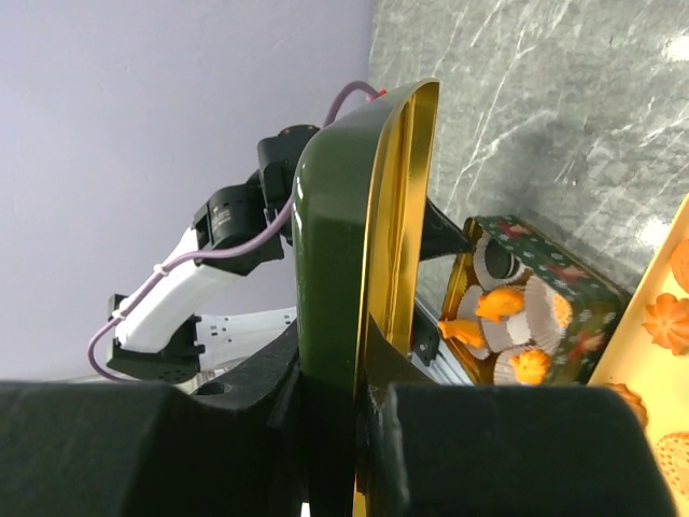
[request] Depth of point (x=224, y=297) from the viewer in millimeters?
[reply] 919 mm
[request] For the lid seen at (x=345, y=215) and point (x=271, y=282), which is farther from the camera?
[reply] point (x=271, y=282)
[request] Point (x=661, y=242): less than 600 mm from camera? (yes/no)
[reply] yes
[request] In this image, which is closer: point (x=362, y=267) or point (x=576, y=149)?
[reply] point (x=362, y=267)
